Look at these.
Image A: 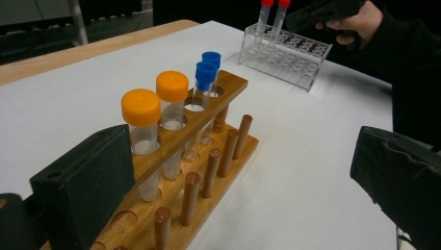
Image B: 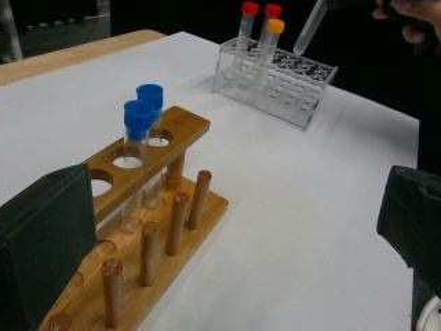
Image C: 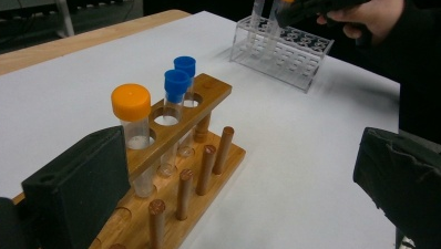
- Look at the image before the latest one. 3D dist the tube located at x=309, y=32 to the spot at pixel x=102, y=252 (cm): 36.6
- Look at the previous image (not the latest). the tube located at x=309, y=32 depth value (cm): 40.0
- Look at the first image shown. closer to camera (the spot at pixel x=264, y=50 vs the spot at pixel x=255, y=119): spot at pixel x=255, y=119
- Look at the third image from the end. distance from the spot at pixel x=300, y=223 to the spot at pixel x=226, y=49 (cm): 41.2
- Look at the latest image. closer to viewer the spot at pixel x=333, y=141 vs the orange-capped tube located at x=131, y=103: orange-capped tube located at x=131, y=103
